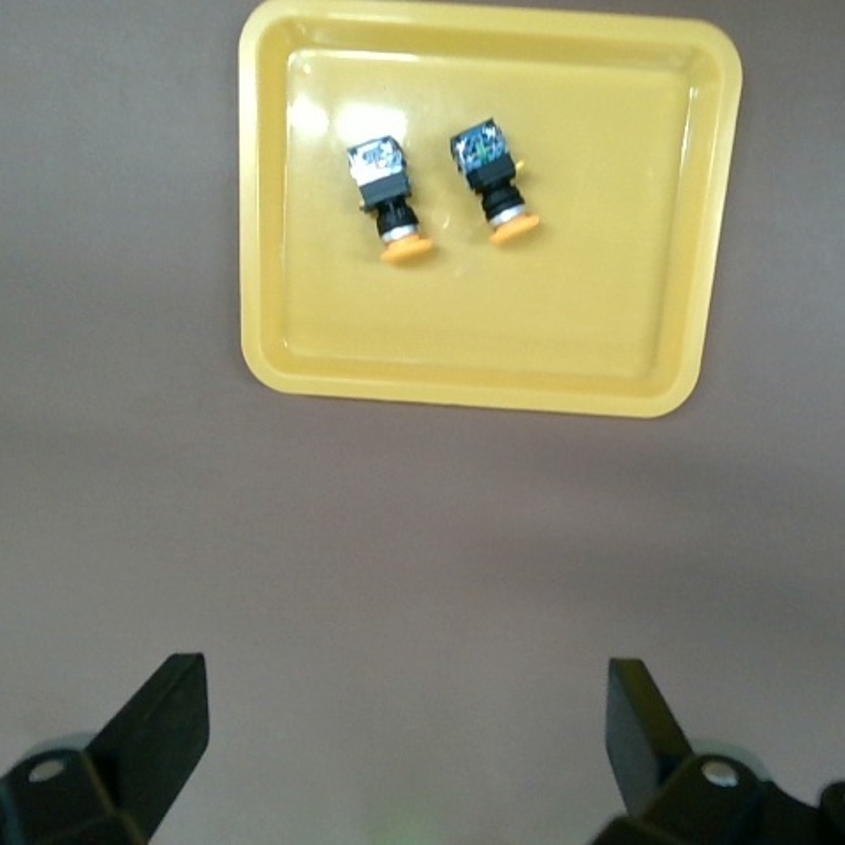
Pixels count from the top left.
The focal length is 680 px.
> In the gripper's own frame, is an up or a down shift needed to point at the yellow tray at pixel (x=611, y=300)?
Up.
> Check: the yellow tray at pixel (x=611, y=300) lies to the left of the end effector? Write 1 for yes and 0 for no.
0
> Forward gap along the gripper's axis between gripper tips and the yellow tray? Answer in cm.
35.9cm.
